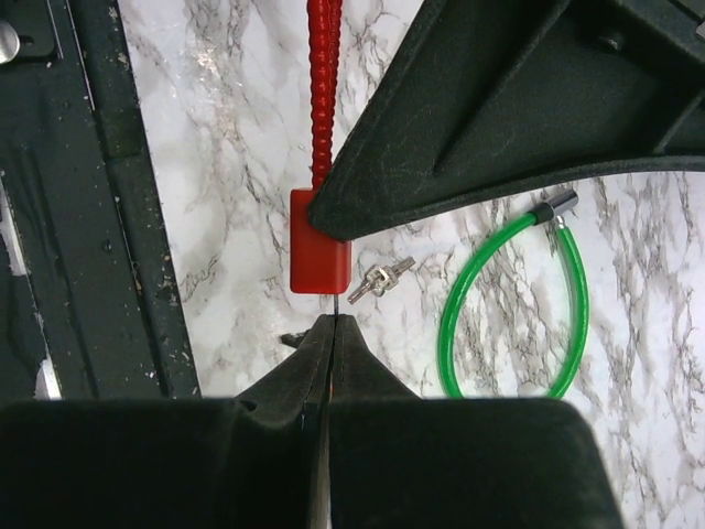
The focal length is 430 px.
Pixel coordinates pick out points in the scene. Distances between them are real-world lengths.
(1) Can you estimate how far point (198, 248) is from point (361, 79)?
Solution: about 19.9 centimeters
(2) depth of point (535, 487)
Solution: about 3.1 centimeters
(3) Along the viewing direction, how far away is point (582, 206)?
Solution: about 48.7 centimeters
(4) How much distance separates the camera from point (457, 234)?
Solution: about 41.9 centimeters
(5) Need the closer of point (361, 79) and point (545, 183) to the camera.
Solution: point (545, 183)
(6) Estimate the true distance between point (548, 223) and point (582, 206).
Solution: about 5.7 centimeters
